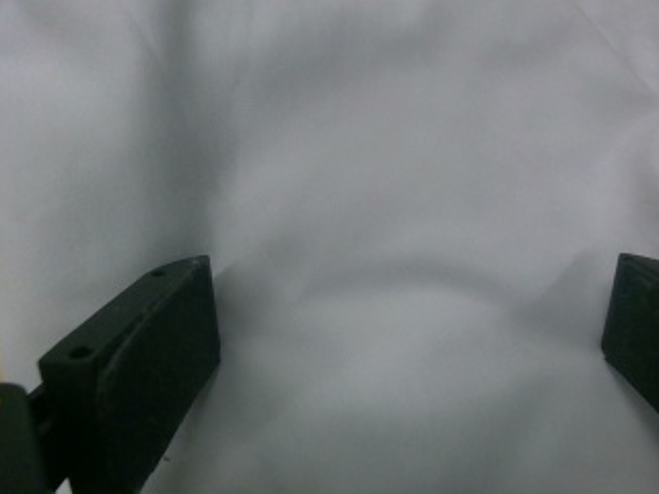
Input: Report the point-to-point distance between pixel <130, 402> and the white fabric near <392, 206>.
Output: 60 millimetres
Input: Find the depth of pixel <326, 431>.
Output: 85 millimetres
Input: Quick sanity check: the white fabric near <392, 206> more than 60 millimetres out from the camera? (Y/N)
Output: Y
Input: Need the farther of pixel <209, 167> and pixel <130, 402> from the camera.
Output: Pixel <209, 167>
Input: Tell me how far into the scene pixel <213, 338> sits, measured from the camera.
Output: 90 millimetres
